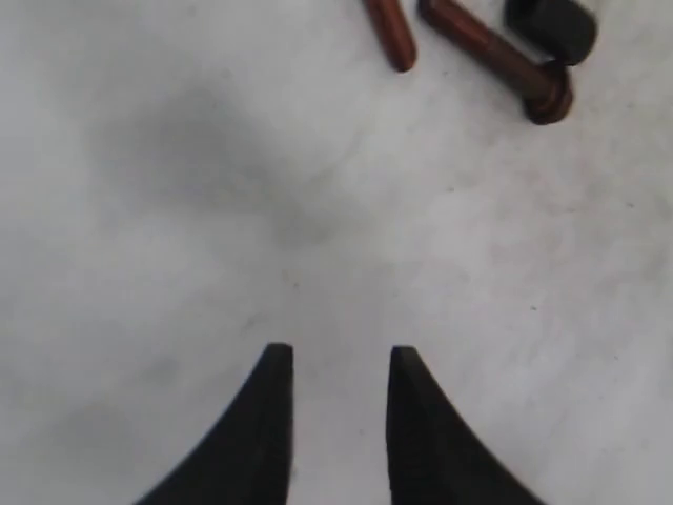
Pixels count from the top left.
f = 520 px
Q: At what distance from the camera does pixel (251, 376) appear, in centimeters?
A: Around 10.1 cm
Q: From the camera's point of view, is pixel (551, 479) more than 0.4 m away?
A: No
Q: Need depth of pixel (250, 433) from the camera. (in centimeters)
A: Around 8.4 cm
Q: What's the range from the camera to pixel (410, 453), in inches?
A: Around 3.6 in
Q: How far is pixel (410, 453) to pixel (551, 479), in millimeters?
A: Around 234 mm
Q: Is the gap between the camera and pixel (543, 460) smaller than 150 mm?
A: No
